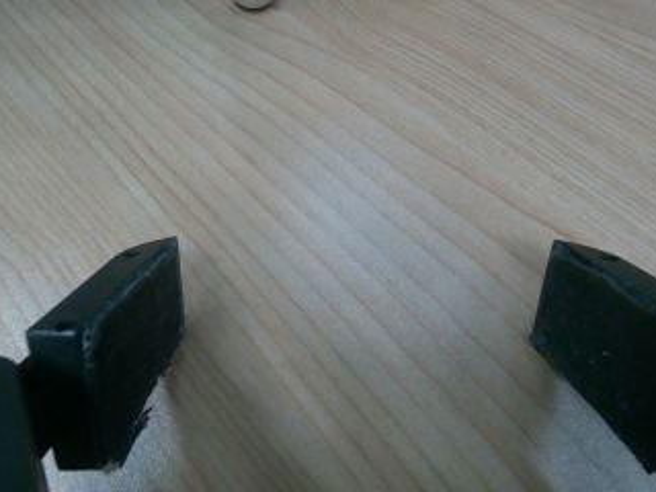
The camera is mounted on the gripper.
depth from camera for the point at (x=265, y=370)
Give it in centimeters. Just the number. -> 9.7
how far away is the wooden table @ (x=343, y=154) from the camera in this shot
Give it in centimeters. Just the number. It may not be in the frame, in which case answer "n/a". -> 12.5
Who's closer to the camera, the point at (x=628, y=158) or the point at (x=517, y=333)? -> point at (x=517, y=333)
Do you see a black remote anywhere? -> No.
